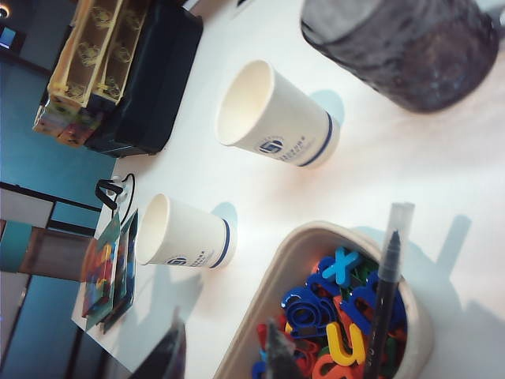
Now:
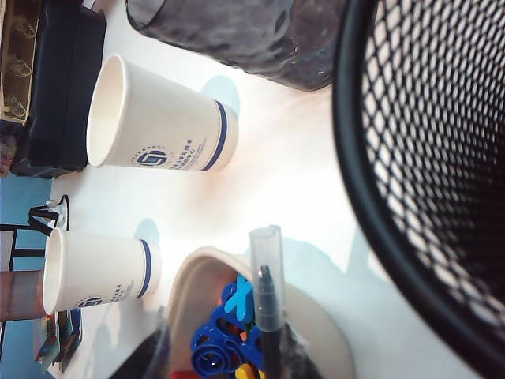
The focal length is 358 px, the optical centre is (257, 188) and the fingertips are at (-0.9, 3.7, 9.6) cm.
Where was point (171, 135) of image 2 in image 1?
[292, 130]
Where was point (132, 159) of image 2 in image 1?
[257, 144]
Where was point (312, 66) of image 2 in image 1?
[434, 94]
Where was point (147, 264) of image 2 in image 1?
[226, 239]
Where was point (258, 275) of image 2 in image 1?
[390, 237]
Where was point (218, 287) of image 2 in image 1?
[311, 260]
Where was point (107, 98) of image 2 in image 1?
[239, 92]
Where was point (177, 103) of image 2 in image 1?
[301, 106]
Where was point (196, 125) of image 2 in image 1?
[310, 127]
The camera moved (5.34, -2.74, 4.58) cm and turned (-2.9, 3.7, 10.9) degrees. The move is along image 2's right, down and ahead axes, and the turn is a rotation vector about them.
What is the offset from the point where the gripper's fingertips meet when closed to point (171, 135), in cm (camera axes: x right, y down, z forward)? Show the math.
Same point in image 1: (292, 130)
Lens distortion: small
With the camera's turn undone = (292, 130) rotated by (2.9, -3.7, -10.9) degrees = (256, 108)
Disparity in x = 256 - 171 = 85 px
Pixels from centre = 256 - 257 = -1 px
Depth = (focal length * move right - pixels from centre * move ahead) / disparity = (358 * 5.34 - (-1) * 4.58) / 85 = (1911.72 - (-4.58)) / 85 = 1916.3 / 85 = 22.5 cm
Right of the camera = (x - centre x) * depth / focal length = (171 - 257) * 22.5 / 358 = -5.4 cm
Down from the camera = (y - centre y) * depth / focal length = (135 - 188) * 22.5 / 358 = -3.3 cm
Offset = (right, down, depth) - fingertips = (-5.4, -3.3, 22.5) - (-0.9, 3.7, 9.6) = (-4.5, -7.0, 12.9) cm
Between the fingers? no
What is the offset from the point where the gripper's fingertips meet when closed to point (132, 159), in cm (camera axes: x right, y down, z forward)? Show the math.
Same point in image 1: (257, 144)
Lens distortion: small
With the camera's turn undone = (257, 144) rotated by (2.9, -3.7, -10.9) degrees = (224, 128)
Disparity in x = 224 - 132 = 92 px
Pixels from centre = 224 - 257 = -33 px
Depth = (focal length * move right - pixels from centre * move ahead) / disparity = (358 * 5.34 - (-33) * 4.58) / 92 = (1911.72 - (-151.14)) / 92 = 2062.86 / 92 = 22.4 cm
Right of the camera = (x - centre x) * depth / focal length = (132 - 257) * 22.4 / 358 = -7.8 cm
Down from the camera = (y - centre y) * depth / focal length = (159 - 188) * 22.4 / 358 = -1.8 cm
Offset = (right, down, depth) - fingertips = (-7.8, -1.8, 22.4) - (-0.9, 3.7, 9.6) = (-6.9, -5.5, 12.8) cm
Between the fingers? no
